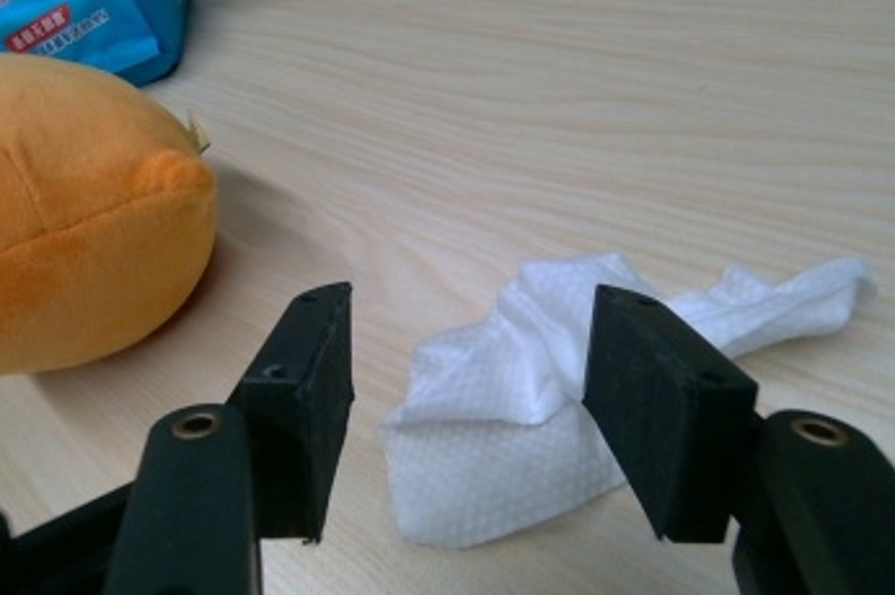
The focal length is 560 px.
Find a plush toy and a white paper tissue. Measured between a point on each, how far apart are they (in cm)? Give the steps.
Plush toy: pixel (40, 179), depth ≈ 17.0 cm
White paper tissue: pixel (497, 454), depth ≈ 16.3 cm
Gap in the image plane ≈ 16.0 cm
Depth gap = 17.0 - 16.3 = 0.7 cm
Distance = √(gap in the image plane² + depth gap²) = √(16.0² + 0.7²) = 16.0 cm
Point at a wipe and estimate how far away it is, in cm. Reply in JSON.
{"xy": [99, 19], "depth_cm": 34.2}
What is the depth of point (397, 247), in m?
0.23
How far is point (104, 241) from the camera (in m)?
0.18
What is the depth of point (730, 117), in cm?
22.8
